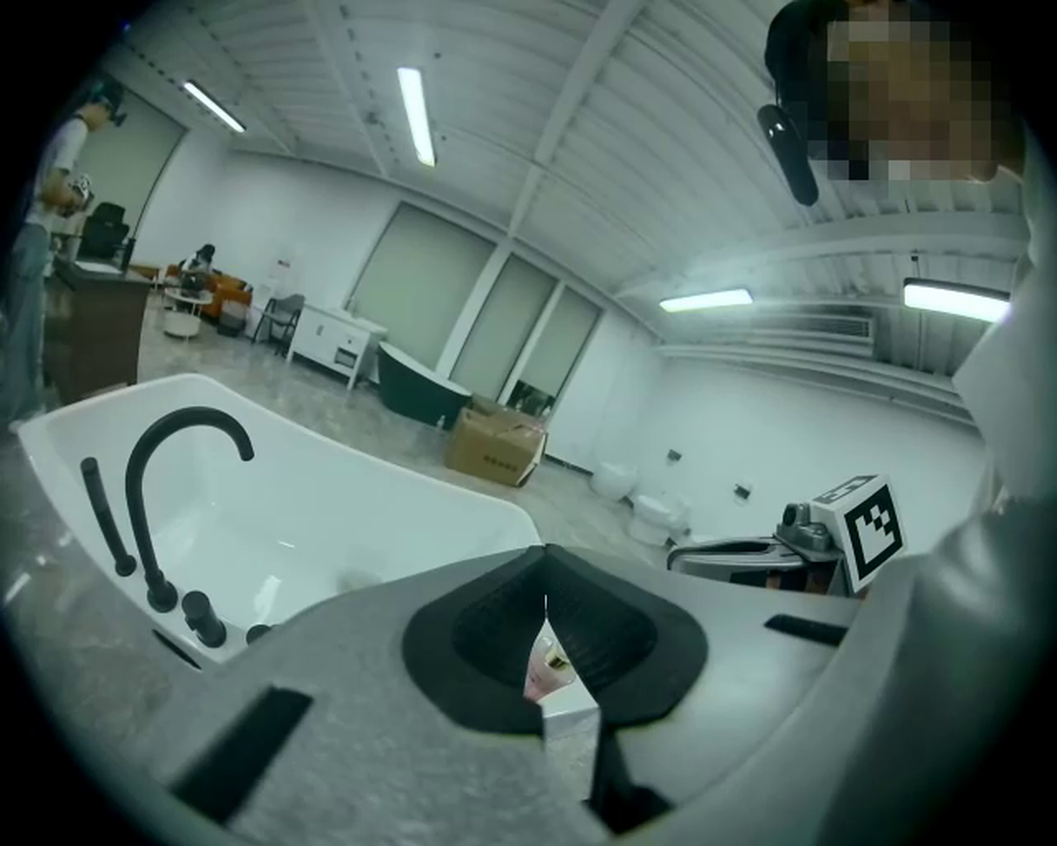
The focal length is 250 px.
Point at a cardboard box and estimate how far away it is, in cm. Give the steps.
Position in the image: (497, 445)
Endpoints: (455, 429), (541, 458)
Size in the image = √((541 - 455)² + (458 - 429)²) = 91 px
Real size ≈ 83.3 cm
Depth = focal length · real size / size in the image = 250 · 83.3 / 91 = 228.8 cm
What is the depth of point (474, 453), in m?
2.184
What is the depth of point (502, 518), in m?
0.931
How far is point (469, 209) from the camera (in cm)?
262.8
